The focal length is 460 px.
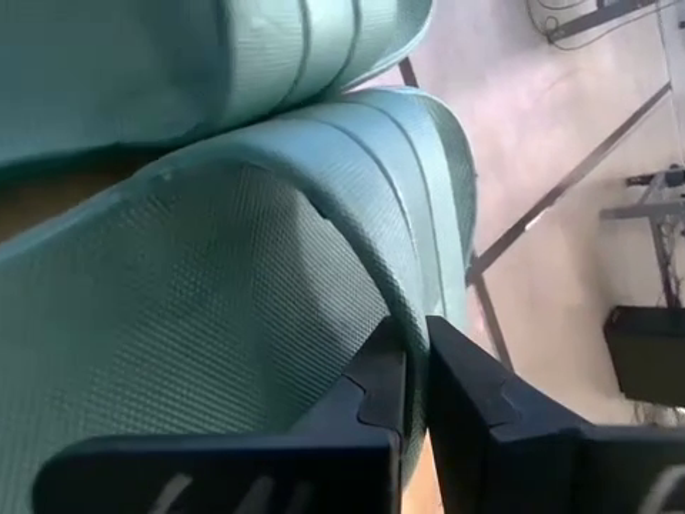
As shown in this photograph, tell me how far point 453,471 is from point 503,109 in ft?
7.10

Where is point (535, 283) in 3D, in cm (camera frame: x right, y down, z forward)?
(92.6, 12.6, 215.2)

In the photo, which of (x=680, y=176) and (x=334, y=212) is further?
(x=680, y=176)

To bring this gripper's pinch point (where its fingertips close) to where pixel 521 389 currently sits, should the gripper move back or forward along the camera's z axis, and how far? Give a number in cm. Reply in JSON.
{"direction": "back", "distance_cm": 4.0}

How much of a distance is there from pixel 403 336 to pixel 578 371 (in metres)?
2.70

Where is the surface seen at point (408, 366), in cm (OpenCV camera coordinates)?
(1.3, 2.1, 8.6)

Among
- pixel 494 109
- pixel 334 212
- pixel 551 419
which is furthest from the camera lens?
pixel 494 109

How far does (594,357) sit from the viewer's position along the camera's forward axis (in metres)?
2.50

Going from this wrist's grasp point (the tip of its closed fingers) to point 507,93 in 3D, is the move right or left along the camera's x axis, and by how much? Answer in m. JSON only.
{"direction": "right", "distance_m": 0.722}

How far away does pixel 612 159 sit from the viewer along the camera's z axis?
270.2 cm

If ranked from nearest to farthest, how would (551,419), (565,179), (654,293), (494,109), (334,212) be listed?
1. (551,419)
2. (334,212)
3. (494,109)
4. (565,179)
5. (654,293)

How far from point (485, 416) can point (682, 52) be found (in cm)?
484.5

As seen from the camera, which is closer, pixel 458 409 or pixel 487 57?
pixel 458 409

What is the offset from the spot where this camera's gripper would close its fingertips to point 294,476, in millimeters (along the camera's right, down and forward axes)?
(-21, -2, -73)

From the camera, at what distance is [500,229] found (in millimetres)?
1974

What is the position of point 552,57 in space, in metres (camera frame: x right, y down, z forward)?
(1.082, -1.022, 2.295)

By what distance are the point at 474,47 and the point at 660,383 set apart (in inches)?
84.25

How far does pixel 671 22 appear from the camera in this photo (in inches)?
136.44

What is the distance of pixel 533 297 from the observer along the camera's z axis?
213.3 cm

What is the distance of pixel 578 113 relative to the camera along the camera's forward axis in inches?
96.40

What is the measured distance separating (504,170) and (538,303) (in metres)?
0.66

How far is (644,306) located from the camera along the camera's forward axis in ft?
8.82

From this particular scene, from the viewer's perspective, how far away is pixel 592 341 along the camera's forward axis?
2496 mm

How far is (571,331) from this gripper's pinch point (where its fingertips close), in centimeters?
257.6

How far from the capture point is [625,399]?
271.3cm

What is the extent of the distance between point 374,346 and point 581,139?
2.80 meters

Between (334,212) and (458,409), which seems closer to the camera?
(458,409)
